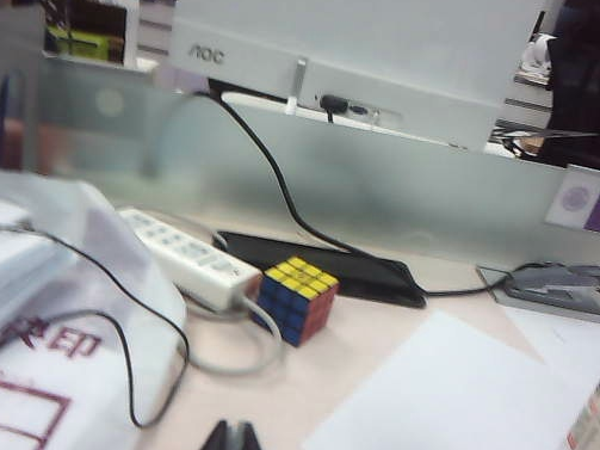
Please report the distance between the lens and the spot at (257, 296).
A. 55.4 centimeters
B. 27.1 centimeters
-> A
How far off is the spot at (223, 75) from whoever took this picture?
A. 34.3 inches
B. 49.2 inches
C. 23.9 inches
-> A
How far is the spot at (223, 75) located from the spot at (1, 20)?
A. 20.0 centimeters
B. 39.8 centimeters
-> B
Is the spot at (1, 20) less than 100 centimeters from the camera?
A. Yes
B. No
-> A
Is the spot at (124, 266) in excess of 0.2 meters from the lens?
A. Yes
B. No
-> A
